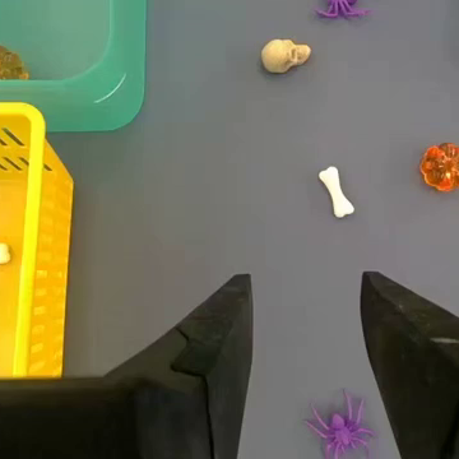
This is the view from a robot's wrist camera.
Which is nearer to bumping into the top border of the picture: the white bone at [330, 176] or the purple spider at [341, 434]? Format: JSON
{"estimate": "the white bone"}
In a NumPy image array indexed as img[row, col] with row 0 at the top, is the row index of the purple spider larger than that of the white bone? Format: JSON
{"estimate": "yes"}
